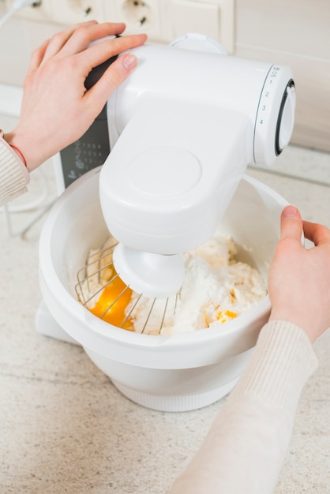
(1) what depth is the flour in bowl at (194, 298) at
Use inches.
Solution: 37.8 inches
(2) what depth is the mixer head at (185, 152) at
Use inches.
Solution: 32.9 inches
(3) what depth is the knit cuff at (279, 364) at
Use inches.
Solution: 30.8 inches
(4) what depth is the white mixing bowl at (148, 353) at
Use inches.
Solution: 33.4 inches
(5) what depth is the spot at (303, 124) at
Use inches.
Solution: 47.6 inches
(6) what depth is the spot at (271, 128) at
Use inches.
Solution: 34.3 inches
